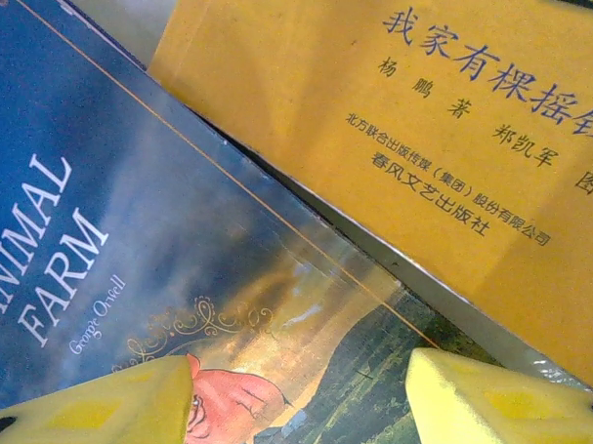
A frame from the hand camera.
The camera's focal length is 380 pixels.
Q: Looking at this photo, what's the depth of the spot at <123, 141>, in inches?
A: 3.9
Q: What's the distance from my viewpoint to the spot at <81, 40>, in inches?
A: 3.8
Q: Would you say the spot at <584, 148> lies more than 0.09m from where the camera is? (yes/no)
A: no
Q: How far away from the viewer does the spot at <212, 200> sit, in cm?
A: 9.6
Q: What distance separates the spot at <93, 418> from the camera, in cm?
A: 7.2
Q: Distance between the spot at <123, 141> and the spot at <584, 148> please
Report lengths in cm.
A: 10.3
